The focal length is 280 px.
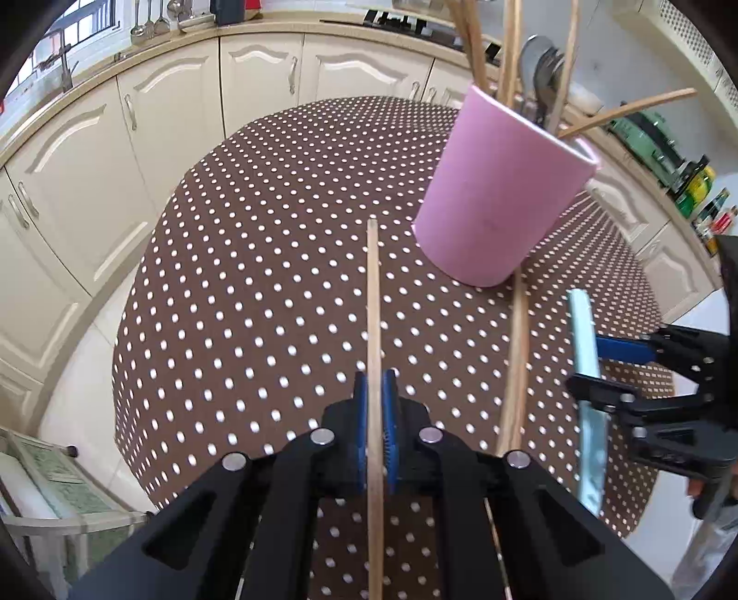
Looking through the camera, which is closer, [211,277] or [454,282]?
[211,277]

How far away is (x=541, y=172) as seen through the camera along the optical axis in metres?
0.097

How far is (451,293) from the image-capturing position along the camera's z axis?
0.173m

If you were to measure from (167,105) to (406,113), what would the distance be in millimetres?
907

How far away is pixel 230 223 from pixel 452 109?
0.406m

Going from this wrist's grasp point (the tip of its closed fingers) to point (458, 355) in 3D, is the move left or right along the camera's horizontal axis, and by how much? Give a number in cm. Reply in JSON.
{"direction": "right", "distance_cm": 5.0}

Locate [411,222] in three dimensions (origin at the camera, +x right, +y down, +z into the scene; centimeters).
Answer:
(2.9, -6.3, 19.7)

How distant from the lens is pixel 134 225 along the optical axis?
0.756 metres

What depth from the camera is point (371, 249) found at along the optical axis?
0.578 ft

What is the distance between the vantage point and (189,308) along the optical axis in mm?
136

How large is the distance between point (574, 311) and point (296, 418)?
211 millimetres

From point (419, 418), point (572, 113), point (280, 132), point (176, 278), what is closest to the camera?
point (419, 418)

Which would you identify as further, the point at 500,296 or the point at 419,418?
the point at 500,296

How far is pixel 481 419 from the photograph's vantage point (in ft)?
0.448

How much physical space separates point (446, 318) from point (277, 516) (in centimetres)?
13.8

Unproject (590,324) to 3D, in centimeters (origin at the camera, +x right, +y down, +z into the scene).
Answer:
(17.0, 1.1, 17.2)

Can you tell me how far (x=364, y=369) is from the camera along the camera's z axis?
13.9 cm

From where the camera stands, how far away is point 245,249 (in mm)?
161

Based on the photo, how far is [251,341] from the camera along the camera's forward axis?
5.32 inches

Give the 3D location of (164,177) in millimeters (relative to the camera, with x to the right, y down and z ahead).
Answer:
(-786, -503, 784)

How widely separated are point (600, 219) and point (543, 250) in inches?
8.81

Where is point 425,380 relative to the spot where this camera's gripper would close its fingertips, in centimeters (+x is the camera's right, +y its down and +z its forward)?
(2.9, 0.2, 1.2)

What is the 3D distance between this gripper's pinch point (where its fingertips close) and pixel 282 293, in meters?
0.069

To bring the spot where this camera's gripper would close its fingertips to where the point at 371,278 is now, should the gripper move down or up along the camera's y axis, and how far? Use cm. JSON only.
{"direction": "up", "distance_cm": 5.3}

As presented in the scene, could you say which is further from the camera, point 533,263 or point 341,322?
point 533,263

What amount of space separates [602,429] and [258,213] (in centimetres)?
28.1

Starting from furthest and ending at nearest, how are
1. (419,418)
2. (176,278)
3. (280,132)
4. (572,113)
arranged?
(572,113), (280,132), (176,278), (419,418)
